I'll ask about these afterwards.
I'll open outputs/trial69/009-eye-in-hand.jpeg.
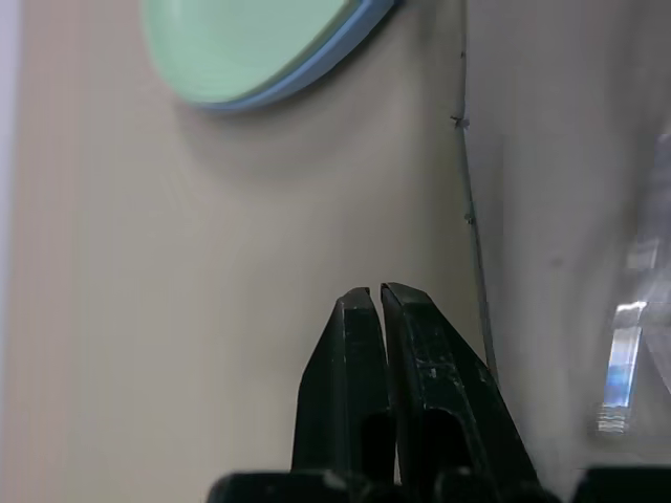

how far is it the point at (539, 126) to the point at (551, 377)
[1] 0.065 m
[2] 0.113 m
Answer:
1
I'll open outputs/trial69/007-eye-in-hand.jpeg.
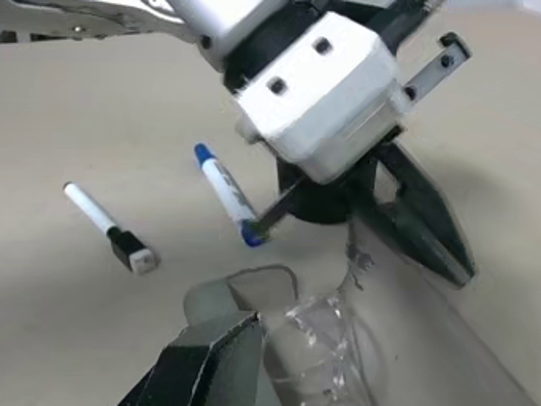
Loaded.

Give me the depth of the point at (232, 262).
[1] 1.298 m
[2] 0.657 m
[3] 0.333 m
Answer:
3
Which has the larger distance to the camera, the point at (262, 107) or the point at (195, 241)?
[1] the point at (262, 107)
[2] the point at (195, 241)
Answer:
2
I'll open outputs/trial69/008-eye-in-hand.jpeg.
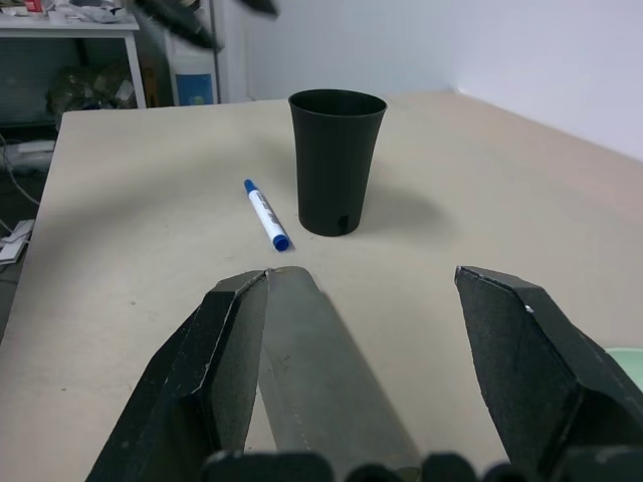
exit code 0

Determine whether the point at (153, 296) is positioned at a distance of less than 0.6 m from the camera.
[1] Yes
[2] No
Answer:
1
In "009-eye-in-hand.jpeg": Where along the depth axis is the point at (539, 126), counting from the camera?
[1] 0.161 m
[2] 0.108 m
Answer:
2
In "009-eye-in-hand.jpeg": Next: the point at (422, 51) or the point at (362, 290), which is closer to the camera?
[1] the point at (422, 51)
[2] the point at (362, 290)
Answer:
2
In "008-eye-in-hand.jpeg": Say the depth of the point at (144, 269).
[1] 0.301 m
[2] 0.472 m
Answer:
1
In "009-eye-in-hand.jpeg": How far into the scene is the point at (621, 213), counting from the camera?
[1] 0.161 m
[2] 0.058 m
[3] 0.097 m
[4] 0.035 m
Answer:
3
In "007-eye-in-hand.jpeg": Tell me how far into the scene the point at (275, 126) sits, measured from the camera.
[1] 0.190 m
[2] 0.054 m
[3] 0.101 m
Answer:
1
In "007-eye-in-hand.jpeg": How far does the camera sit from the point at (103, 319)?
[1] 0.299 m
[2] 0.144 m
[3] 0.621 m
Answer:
1
